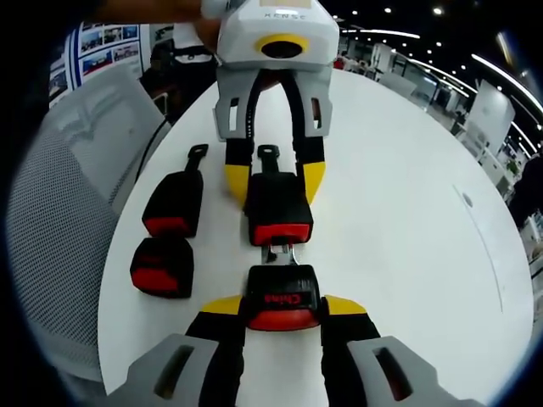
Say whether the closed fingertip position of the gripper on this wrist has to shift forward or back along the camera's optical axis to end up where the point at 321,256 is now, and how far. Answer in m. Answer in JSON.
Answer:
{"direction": "forward", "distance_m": 0.030}

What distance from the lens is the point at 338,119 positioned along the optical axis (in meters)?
0.341

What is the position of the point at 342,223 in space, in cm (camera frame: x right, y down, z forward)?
(6.9, 1.4, 17.9)

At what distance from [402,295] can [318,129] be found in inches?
7.03

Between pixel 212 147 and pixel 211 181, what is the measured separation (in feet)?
0.256

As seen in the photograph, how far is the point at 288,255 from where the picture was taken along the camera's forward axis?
0.149 meters

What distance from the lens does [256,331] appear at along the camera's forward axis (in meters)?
0.114

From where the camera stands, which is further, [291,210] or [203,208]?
[203,208]

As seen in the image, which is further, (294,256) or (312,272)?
(294,256)

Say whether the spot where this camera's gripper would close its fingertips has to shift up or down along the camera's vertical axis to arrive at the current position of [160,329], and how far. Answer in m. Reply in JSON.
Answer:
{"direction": "down", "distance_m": 0.039}

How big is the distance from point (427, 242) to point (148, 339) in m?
0.317

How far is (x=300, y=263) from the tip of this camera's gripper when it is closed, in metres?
0.035

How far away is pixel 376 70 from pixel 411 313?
5791mm

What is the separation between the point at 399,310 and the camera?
121 mm

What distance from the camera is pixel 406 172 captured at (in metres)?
0.247

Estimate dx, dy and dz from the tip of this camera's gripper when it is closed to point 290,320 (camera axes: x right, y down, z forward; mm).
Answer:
(5, 9, -26)

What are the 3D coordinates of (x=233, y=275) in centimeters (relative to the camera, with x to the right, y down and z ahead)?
(-3.6, 5.5, 14.1)

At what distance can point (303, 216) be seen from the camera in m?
0.146

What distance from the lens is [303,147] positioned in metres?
0.151

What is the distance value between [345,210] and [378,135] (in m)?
0.256

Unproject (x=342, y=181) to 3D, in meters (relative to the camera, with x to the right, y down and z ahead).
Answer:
(0.084, -0.036, 0.217)

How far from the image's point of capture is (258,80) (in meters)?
0.121

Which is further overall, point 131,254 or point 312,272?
point 131,254

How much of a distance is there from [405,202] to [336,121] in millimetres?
224

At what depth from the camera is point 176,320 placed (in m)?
0.111

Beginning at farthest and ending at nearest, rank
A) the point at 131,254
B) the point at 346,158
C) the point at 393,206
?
the point at 346,158 → the point at 393,206 → the point at 131,254

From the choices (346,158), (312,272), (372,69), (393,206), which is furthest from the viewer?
(372,69)
